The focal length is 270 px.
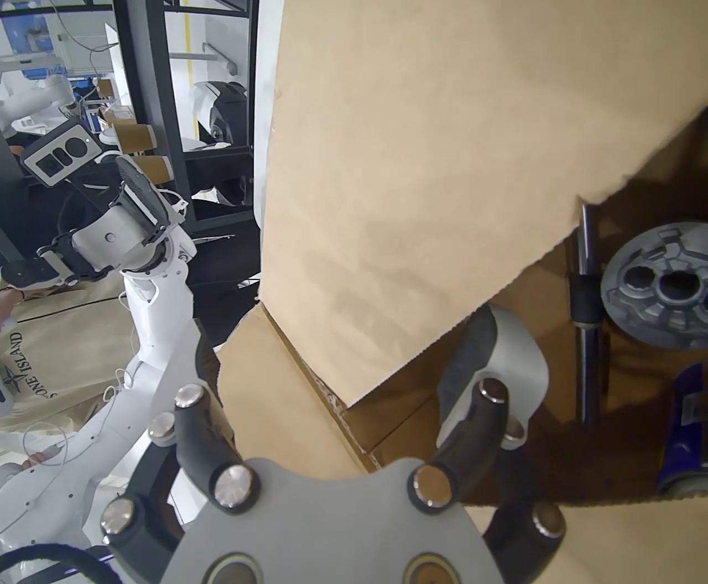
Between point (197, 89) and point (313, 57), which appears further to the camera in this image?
point (197, 89)

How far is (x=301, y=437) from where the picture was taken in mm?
199

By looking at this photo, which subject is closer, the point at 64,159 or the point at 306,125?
the point at 306,125

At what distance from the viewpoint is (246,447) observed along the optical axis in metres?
0.224

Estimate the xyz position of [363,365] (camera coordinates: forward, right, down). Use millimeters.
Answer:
(146, 9, 40)

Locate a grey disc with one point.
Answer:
(659, 293)

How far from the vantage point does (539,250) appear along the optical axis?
0.197 ft

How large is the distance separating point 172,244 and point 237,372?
0.707 feet

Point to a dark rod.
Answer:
(586, 311)

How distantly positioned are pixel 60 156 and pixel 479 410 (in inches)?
14.47

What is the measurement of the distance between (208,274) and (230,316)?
0.528 ft

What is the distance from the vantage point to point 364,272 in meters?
0.111

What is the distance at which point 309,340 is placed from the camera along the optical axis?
18.5cm

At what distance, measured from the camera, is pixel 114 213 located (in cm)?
23.2

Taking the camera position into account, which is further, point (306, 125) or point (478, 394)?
point (306, 125)

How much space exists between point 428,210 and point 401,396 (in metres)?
0.173

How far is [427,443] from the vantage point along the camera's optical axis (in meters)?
0.200

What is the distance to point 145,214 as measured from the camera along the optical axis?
9.16 inches

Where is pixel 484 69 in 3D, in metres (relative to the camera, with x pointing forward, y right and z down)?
(0.051, 0.029, -0.046)
